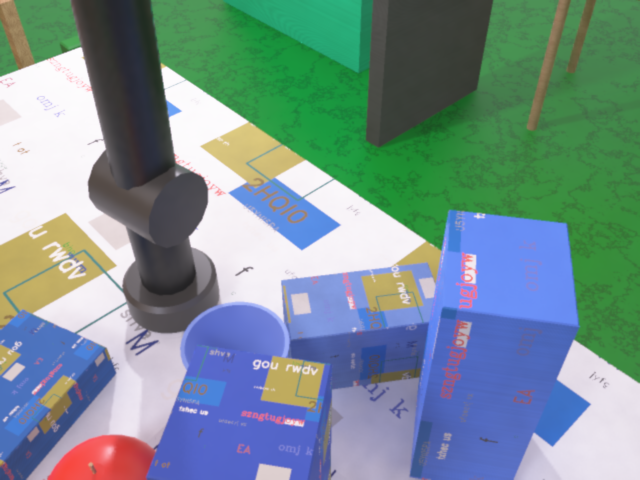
Prompt: Tell me if point (422, 303) is nearer to the camera than 36 centimeters. (Y/N)
Response: N

Prompt: What's the depth to the box @ (492, 345) in cm?
Response: 36.7 centimeters

Prompt: For point (196, 386) and point (21, 385), which is farther from the camera?
Response: point (21, 385)

